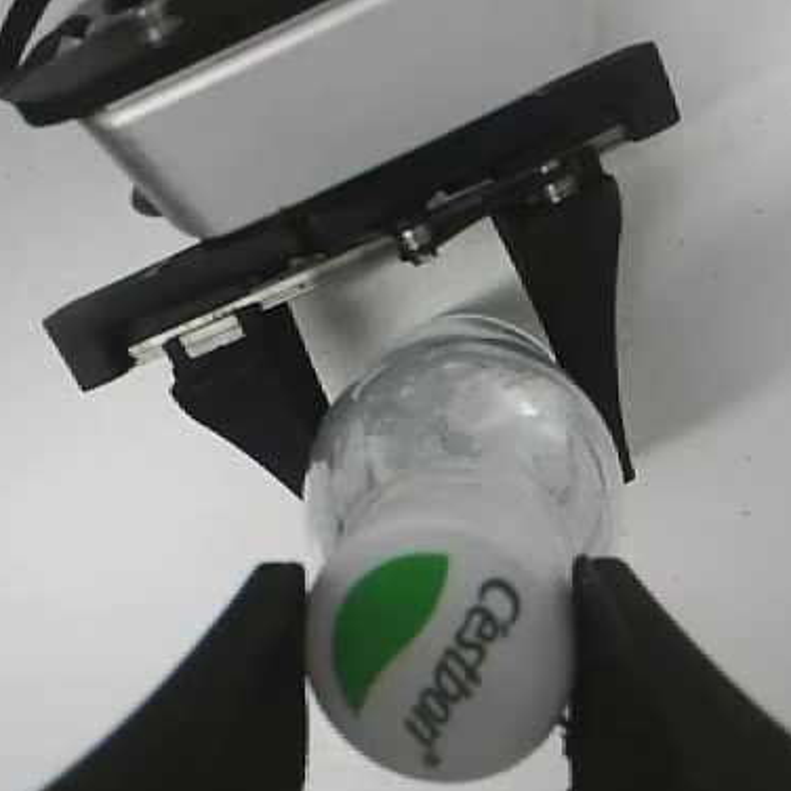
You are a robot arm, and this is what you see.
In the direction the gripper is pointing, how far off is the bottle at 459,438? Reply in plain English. Around 3.8 centimeters to go.
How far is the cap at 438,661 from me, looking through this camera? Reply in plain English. 10.6 centimeters.
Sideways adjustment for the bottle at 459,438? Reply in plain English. Maybe 0.3 centimeters right.
